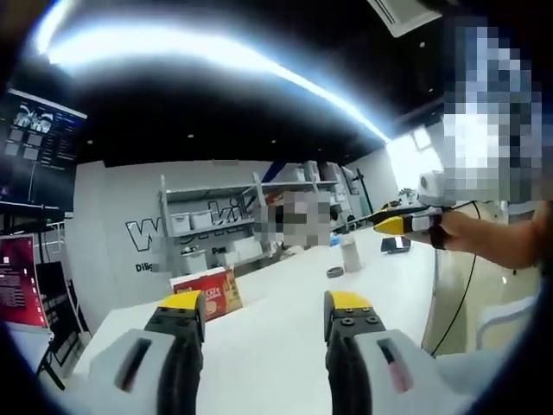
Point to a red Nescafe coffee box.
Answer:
[207,294]

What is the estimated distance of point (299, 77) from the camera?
5.712ft

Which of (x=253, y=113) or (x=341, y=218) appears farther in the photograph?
(x=341, y=218)

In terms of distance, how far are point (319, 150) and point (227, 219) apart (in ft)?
9.732

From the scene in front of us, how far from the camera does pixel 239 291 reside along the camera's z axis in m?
0.900

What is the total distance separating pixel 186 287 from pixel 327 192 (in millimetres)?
4263

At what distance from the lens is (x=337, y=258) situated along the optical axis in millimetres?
1037

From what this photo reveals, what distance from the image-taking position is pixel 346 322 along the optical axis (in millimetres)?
74

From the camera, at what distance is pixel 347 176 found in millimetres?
2137

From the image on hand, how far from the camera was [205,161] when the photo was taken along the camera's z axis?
10.646ft

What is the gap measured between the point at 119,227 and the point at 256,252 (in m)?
2.188

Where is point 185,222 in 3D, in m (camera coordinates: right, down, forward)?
(-1.115, 0.163, 2.206)

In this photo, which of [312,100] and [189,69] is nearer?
[189,69]

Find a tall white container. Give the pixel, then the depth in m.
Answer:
(351,255), 0.719 m

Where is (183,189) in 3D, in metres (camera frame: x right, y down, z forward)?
(-1.177, -0.275, 2.268)

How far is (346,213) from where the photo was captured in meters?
4.802

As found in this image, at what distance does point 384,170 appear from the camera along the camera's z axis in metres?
5.012

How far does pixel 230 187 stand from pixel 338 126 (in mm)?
2722

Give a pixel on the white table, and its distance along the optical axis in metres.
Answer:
(276, 345), 0.352 metres

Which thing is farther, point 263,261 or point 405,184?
point 405,184

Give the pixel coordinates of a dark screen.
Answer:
(38, 143)

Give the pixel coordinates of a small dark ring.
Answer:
[334, 272]
